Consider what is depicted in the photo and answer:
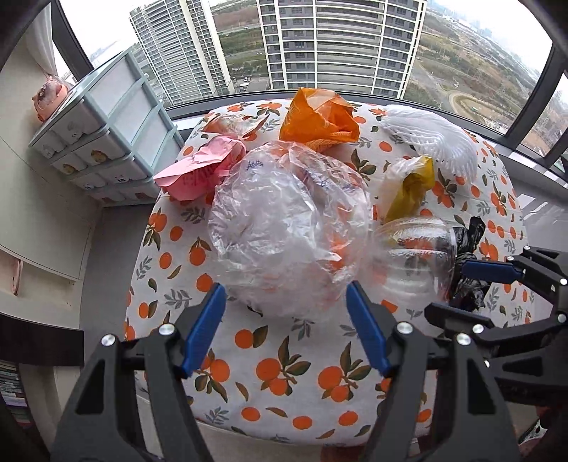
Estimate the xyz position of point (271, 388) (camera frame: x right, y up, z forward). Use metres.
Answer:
(-0.015, -0.164, 0.183)

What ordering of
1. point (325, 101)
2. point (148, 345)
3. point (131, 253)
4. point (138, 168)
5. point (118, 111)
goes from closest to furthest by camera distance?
point (148, 345) → point (325, 101) → point (118, 111) → point (138, 168) → point (131, 253)

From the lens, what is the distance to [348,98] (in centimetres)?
95.0

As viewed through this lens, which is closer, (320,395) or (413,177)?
(320,395)

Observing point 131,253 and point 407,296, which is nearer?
point 407,296

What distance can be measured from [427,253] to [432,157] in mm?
172

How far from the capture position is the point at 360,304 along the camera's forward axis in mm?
97

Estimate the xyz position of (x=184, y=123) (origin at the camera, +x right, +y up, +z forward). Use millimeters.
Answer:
(-577, 613, 1036)

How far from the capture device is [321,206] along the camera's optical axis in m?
0.163

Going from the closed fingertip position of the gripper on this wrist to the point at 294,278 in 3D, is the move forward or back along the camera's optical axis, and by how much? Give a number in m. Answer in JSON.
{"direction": "forward", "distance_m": 0.037}

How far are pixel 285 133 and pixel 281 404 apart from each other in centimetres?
28.1

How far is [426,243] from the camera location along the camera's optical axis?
145mm

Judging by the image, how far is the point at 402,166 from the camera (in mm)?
198

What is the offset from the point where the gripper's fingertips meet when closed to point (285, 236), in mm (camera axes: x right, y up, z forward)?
(0, 31, 17)

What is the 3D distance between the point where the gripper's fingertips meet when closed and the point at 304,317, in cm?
9.7

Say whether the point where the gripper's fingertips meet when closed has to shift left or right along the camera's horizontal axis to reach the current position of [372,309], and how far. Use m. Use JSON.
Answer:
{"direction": "right", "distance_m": 0.041}

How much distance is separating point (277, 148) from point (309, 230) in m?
0.103

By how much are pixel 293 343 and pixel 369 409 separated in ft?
0.385

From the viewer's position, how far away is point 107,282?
2.951 feet

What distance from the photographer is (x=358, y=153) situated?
0.278 m

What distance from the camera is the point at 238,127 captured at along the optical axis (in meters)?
0.276

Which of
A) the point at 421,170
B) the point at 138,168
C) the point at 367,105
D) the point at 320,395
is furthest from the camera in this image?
the point at 138,168

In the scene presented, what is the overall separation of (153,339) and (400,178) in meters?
0.239

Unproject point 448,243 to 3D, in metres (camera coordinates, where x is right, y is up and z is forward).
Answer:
(0.128, -0.010, 0.136)

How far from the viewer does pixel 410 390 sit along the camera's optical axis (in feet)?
0.152

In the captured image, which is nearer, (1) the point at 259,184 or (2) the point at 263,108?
(1) the point at 259,184

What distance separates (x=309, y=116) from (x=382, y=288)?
0.195 metres
